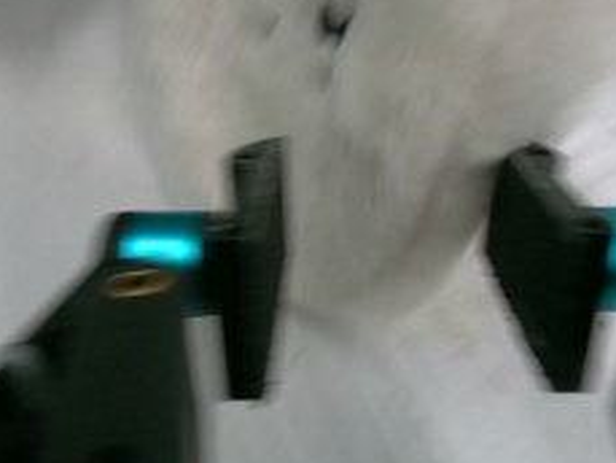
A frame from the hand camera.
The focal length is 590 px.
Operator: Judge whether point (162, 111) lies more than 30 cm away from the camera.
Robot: No.
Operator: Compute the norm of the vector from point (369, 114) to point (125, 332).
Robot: 6.1 cm.
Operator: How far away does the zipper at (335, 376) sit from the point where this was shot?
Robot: I'd need a view that shows the zipper, and this one doesn't.
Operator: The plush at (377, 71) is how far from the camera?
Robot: 10.3 cm.
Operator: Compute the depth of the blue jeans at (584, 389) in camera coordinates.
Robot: I can't see the blue jeans here.
